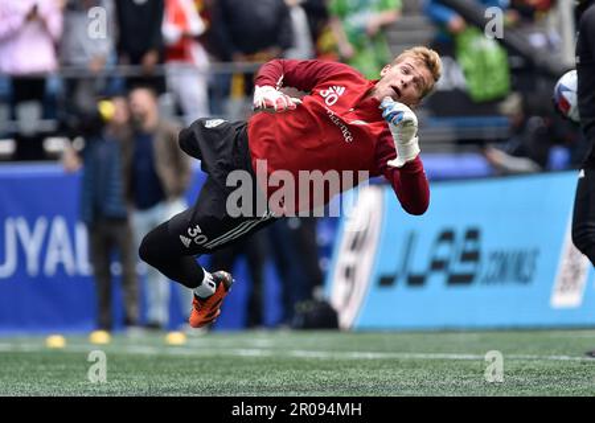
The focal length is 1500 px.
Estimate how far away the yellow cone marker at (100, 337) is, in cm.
1339.1
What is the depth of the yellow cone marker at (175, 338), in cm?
1296.9
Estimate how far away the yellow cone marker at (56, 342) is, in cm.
1279.7
